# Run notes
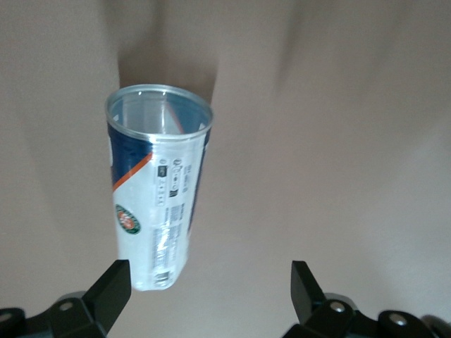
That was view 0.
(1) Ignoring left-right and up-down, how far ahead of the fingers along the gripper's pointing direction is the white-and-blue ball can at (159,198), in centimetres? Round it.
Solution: 4
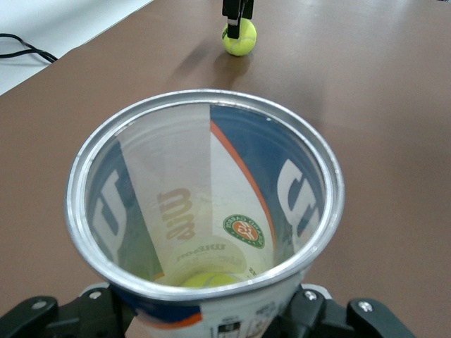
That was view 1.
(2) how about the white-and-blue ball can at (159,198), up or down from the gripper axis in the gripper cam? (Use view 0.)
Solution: up
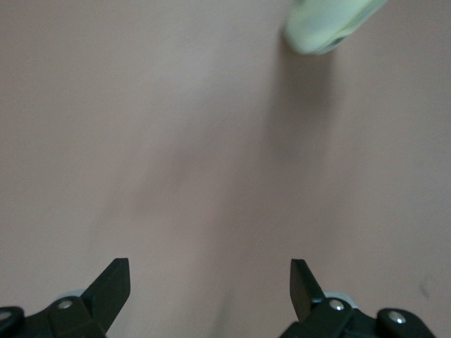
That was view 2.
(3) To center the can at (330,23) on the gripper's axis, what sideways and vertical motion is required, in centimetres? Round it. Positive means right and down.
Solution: [+11, -19]
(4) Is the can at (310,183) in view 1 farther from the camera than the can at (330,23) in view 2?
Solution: no
